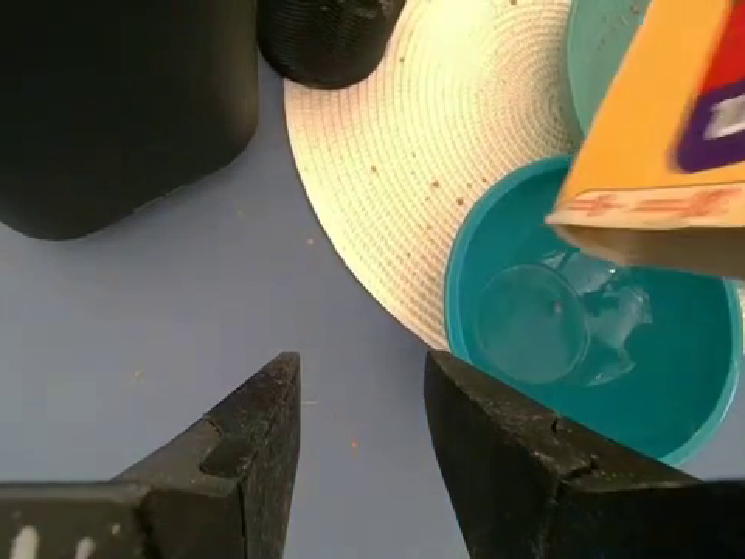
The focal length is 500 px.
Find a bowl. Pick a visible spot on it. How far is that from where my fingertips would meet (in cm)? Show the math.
Where the fingertips would meet: pixel (370, 372), depth: about 11.0 cm
Bowl: pixel (646, 373), depth: about 26.4 cm
Forward = object depth - fingertip depth = 26.4 - 11.0 = 15.4 cm
Right of the fingertips: about 16.1 cm
Down from the fingertips: about 2.8 cm
Total distance = sqrt(forward^2 + right^2 + down^2) = sqrt(15.4^2 + 16.1^2 + 2.8^2) = 22.5 cm
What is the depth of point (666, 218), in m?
0.161
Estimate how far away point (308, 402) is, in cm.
27.5
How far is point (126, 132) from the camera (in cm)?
20.0
